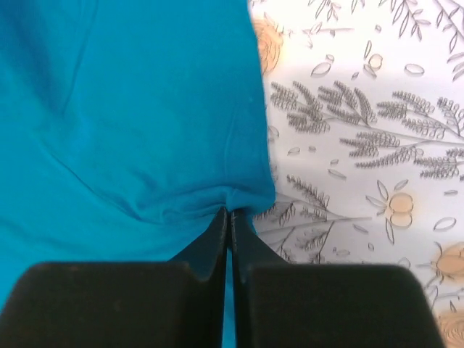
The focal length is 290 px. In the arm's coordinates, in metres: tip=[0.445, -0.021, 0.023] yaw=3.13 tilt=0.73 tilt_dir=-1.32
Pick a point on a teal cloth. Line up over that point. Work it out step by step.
Teal cloth: at (133, 126)
Going straight down, the gripper lands at: (232, 210)
Offset right in the image ≈ -0.057 m
Offset up in the image ≈ 0.045 m
Image right, in the arm's axes = (cos(yaw), sin(yaw)) = (cos(3.13), sin(3.13)) = (-1.000, 0.012)
Image up, in the arm's axes = (-sin(yaw), cos(yaw)) = (-0.012, -1.000)
Move = offset right × image right + offset up × image up = -0.057 × (-1.000, 0.012) + 0.045 × (-0.012, -1.000) = (0.056, -0.046) m
New position = tip + move = (0.445, -0.021) + (0.056, -0.046) = (0.501, -0.067) m
Distance to move = √(0.056² + (-0.046)²) = 0.072 m
Lined up before the move (within 0.02 m)? 0.072 ≥ 0.02, so no
